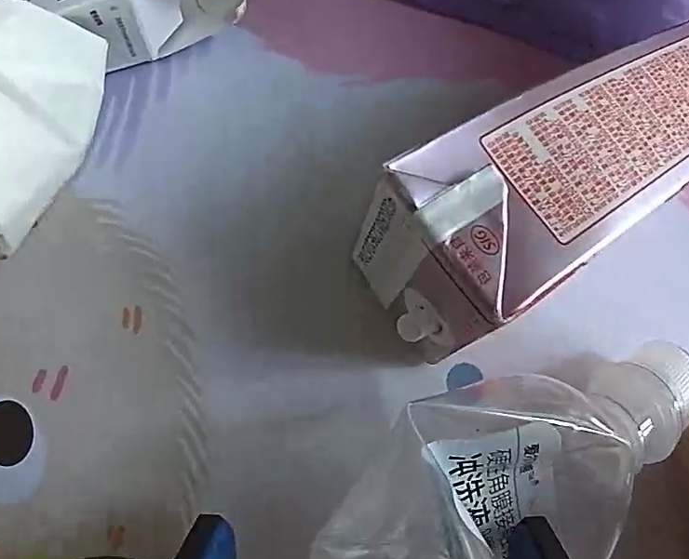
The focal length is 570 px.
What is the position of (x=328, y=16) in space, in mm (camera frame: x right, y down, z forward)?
(-6, -94, 188)

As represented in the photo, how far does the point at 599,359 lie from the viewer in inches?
6.17

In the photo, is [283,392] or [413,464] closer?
[413,464]

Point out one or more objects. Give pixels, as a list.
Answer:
- crushed clear bottle [467, 543]

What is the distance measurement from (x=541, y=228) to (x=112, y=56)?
139 millimetres

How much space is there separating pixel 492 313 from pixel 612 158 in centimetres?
4.8

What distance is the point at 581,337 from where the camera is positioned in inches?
6.24

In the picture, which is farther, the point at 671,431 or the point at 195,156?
the point at 195,156

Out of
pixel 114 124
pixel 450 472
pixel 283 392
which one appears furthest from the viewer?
pixel 114 124

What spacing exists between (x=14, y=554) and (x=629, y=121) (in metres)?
0.19

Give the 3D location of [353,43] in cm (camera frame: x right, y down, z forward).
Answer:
(0.2, -8.1, 18.5)

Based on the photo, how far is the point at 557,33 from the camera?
0.18 metres

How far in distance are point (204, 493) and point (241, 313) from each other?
0.05 metres

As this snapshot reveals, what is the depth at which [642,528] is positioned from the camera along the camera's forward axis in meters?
0.14

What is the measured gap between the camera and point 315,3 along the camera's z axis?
0.19 metres

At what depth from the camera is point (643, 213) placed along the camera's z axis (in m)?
0.11

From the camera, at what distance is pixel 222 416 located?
143 millimetres

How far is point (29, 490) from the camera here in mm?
132
